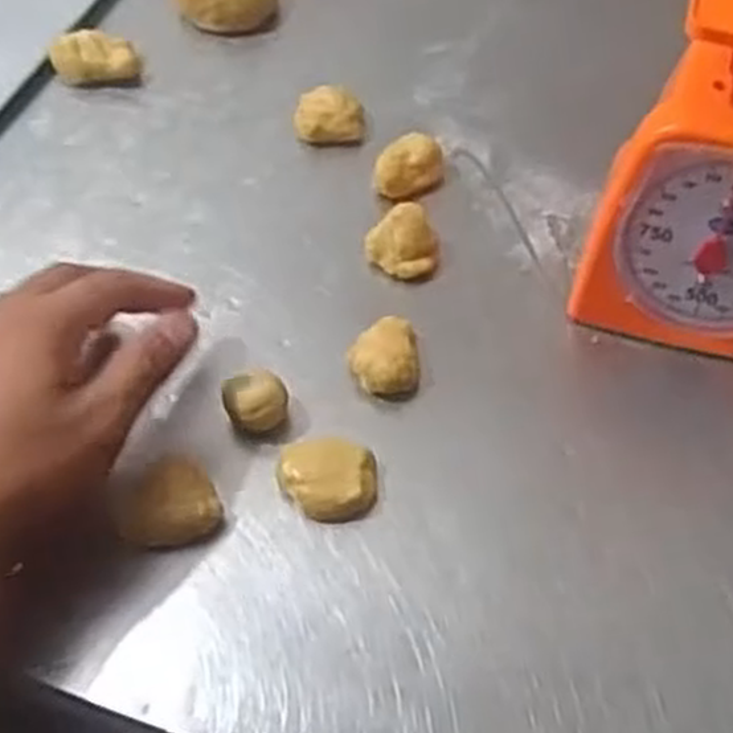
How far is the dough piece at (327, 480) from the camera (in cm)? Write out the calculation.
Endpoints: (277, 480), (379, 480)
Physical size ≈ 4.5 cm
Size in the image = 379 - 277 = 102 px
Focal length ≈ 1060 px
Depth = focal length · physical size / size in the image = 1060 · 4.5 / 102 = 46.8 cm
